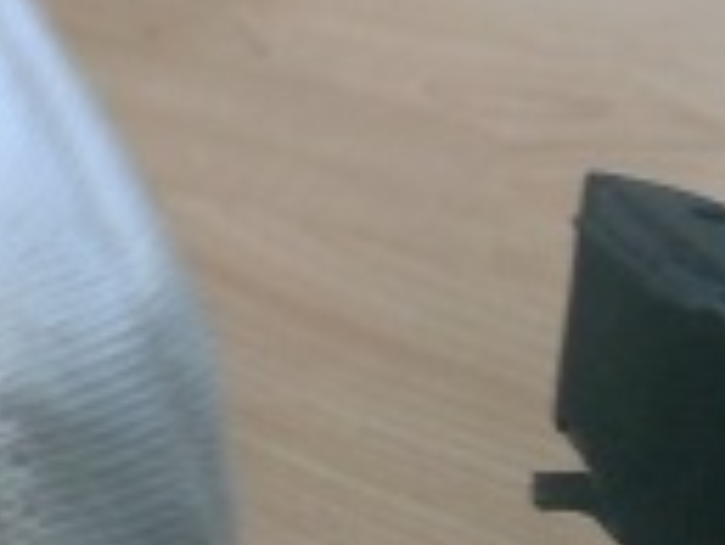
The point at (295, 390) appears at a camera distance of 0.207 m.
The depth of the point at (525, 120) is 0.254 m.
Out of the point at (244, 272) and the point at (120, 81), closest to the camera is the point at (244, 272).
The vector from the point at (295, 390) to the point at (328, 92) has a length of 0.081 m.
From the viewpoint of this photo, the point at (564, 536) is 0.188 m away.
